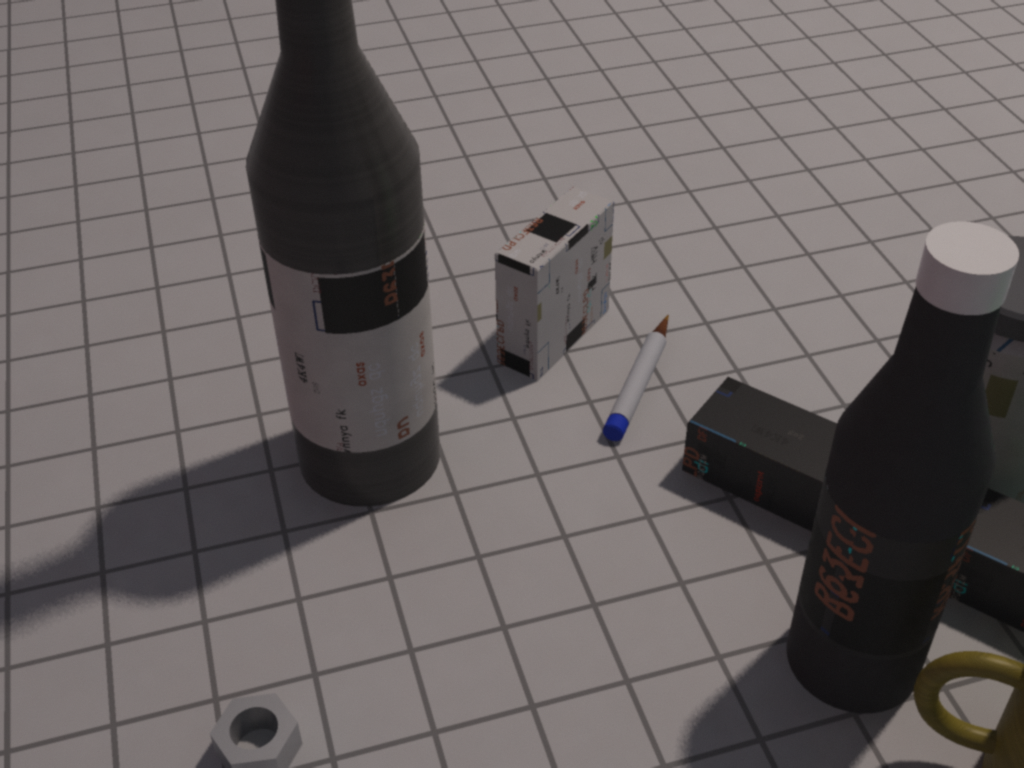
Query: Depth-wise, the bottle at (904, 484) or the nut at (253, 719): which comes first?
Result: The bottle
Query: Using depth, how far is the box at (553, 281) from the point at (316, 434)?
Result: 15.8 cm
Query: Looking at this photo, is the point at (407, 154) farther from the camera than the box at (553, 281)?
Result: Nope
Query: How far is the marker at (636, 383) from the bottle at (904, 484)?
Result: 25.1 cm
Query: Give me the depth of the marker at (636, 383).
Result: 69.4 cm
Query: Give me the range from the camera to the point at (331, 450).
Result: 62.0 cm
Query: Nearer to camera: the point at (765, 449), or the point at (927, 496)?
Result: The point at (927, 496)
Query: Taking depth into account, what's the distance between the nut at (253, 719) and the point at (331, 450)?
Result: 13.9 cm
